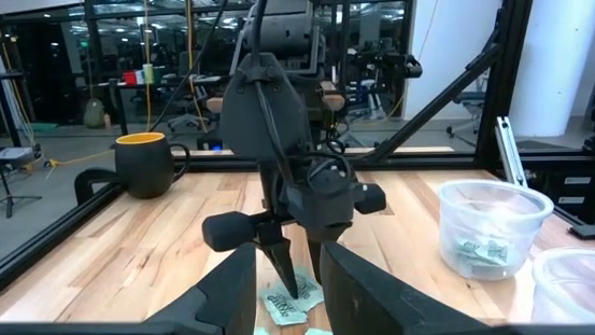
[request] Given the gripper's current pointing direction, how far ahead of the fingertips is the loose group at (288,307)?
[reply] 19.6 cm
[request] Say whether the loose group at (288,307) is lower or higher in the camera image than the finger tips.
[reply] Lower
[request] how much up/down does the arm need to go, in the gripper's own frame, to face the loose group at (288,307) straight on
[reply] Down by 16.9 cm
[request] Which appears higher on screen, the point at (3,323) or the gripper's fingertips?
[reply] The gripper's fingertips
